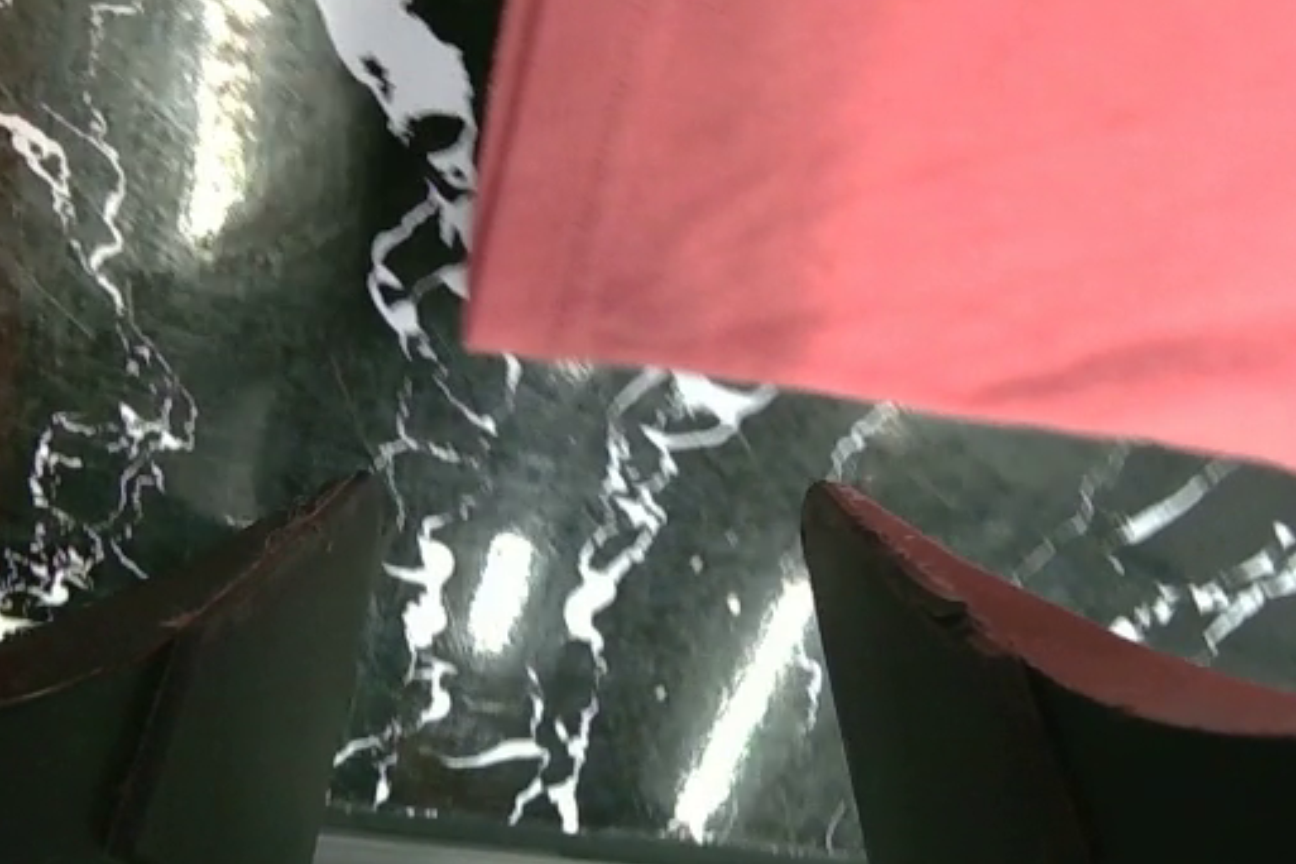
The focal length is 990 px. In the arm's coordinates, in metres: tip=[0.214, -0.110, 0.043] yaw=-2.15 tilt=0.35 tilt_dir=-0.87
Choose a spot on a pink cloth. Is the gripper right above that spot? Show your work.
Pink cloth: pixel (961, 89)
Spot straight below the gripper: (572, 396)
Gap right in the picture ≈ 0.060 m
Gap up in the picture ≈ 0.056 m
Picture right, in the arm's axes = (cos(yaw), sin(yaw)) = (cos(-2.15), sin(-2.15)) = (-0.547, -0.837)
Picture up, in the arm's axes = (-sin(yaw), cos(yaw)) = (0.837, -0.547)
Move = gap right × picture right + gap up × picture up = 0.060 × (-0.547, -0.837) + 0.056 × (0.837, -0.547) = (0.014, -0.081) m
Target = tip + move = (0.214, -0.110) + (0.014, -0.081) = (0.228, -0.191) m
Length of the move = √(0.014² + (-0.081)²) = 0.082 m
Lined up (within 0.02 m)? 0.082 ≥ 0.02, so no
